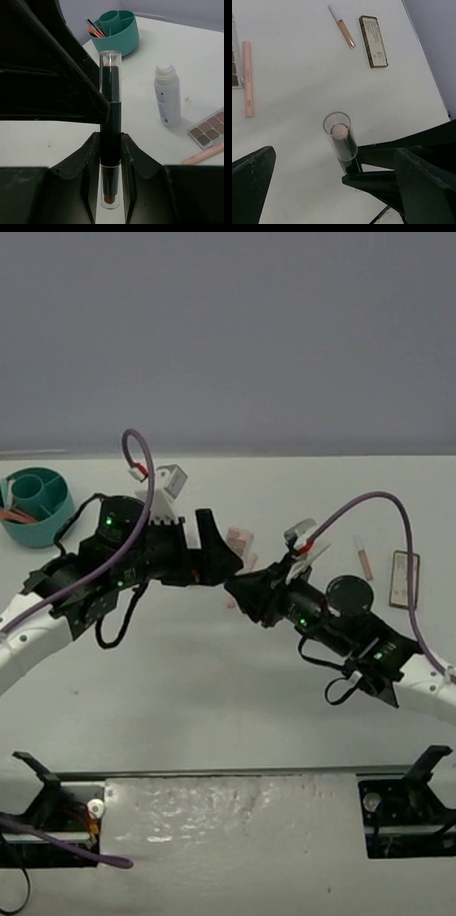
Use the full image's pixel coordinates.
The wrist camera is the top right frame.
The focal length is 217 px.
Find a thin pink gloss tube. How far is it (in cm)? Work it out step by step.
Location: (343, 28)
Edges: (330, 4), (353, 47)
Apparent size = √((353 − 330)² + (47 − 4)²) = 49 px
Actual size ≈ 10.5 cm
Distance from the camera = focal length × actual size ÷ apparent size = 217 × 10.5 ÷ 49 = 46.5 cm
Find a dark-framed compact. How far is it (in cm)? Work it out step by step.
Location: (373, 33)
Edges: (367, 16), (379, 67)
Apparent size = √((379 − 367)² + (67 − 16)²) = 52 px
Actual size ≈ 13.0 cm
Distance from the camera = focal length × actual size ÷ apparent size = 217 × 13.0 ÷ 52 = 54.2 cm
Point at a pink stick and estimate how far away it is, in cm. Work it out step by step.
Location: (248, 78)
Edges: (246, 40), (249, 117)
Apparent size = √((249 − 246)² + (117 − 40)²) = 77 px
Actual size ≈ 13.1 cm
Distance from the camera = focal length × actual size ÷ apparent size = 217 × 13.1 ÷ 77 = 36.9 cm
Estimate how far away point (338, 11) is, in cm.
48.9
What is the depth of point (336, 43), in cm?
47.3
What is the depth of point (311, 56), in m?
0.434
